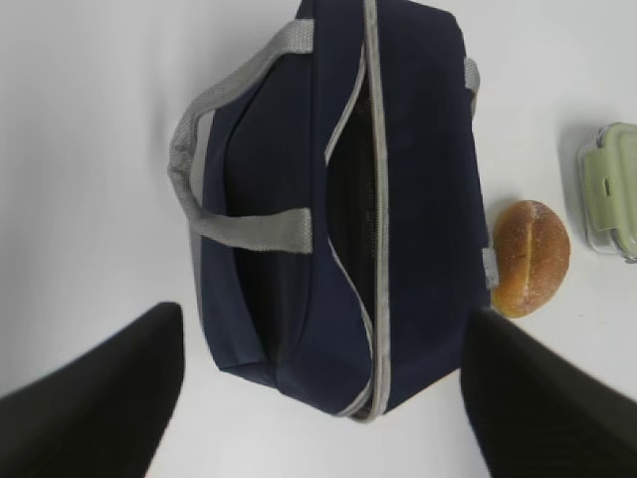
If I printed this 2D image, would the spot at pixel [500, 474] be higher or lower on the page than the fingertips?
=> lower
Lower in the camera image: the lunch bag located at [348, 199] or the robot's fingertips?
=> the robot's fingertips
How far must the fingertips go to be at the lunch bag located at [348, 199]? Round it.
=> 0.16 m
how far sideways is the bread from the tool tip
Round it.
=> right by 0.18 m
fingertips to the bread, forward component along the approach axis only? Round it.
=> 0.30 m
